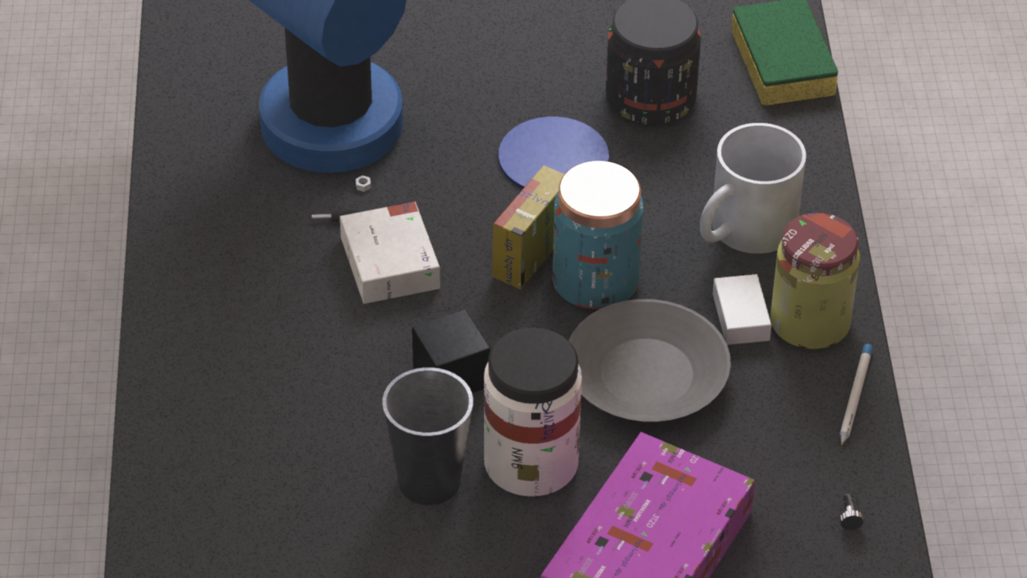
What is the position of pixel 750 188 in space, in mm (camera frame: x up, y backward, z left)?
(87, -2411, -207)

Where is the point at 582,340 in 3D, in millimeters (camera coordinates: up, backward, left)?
(-44, -2369, -59)

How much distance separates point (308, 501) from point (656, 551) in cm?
29.6

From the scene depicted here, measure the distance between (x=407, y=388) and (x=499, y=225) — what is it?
0.718 feet

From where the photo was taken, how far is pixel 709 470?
223.8 cm

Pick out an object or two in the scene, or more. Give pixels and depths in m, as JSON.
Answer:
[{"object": "nut", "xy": [363, 180], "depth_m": 2.523}, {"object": "box", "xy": [526, 229], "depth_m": 2.390}]

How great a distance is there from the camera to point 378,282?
2.405 m

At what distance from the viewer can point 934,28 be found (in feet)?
11.894

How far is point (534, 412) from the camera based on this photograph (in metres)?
2.189

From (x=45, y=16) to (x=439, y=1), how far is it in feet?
3.523

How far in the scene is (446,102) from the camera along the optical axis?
2.602 meters

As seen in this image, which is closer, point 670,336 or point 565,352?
point 565,352

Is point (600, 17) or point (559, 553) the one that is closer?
point (559, 553)

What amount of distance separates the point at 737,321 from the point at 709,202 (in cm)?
11.1

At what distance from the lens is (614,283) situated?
239.1cm

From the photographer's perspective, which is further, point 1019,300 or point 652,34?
point 1019,300

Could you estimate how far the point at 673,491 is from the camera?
87.53 inches

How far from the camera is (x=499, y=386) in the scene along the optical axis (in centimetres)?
218.9
